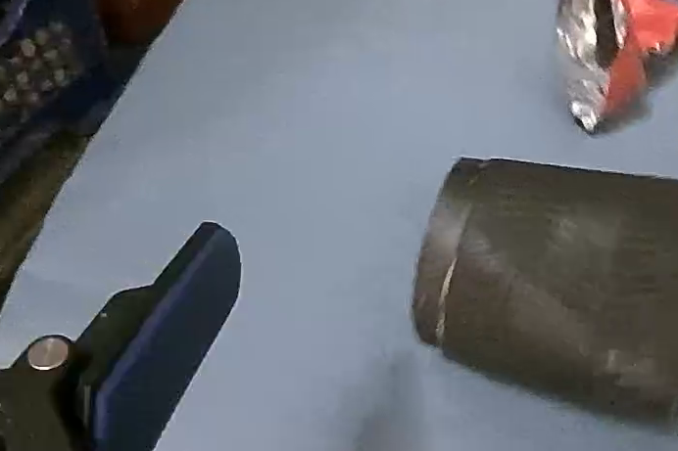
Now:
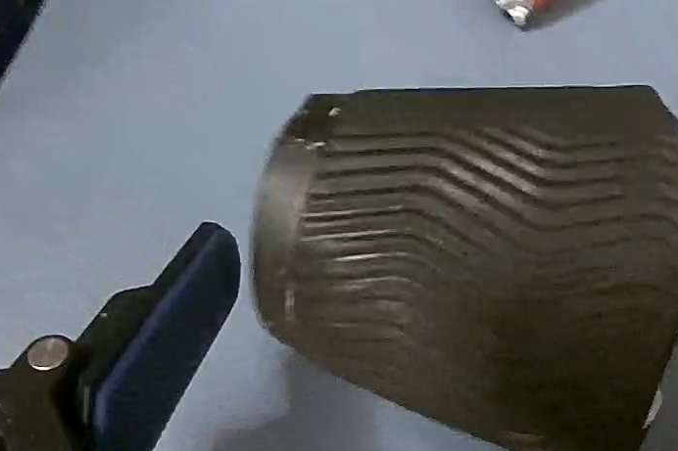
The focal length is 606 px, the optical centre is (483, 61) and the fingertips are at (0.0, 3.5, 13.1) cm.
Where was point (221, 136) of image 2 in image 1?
[333, 195]
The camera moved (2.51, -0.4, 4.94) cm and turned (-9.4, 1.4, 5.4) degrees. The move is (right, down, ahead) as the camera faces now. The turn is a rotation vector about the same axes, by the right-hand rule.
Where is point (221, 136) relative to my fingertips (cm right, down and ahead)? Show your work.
In image 1: (333, 195)
Lens distortion: too large to triangulate
Depth by eye ≈ 17.8 cm
Right of the camera ≈ -8.3 cm
Down from the camera ≈ 2.4 cm
Offset = (right, down, depth) - fingertips = (-8.3, 2.4, 17.8) - (0.0, 3.5, 13.1) = (-8.3, -1.1, 4.7) cm
Is that point where the fingertips would close? no
